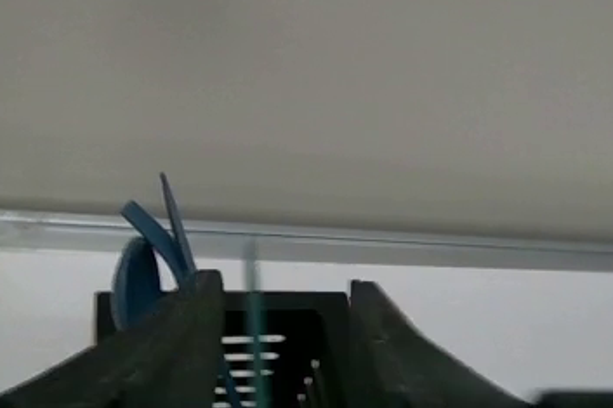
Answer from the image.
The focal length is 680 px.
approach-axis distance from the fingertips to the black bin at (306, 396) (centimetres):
4.9
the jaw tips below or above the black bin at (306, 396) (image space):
above
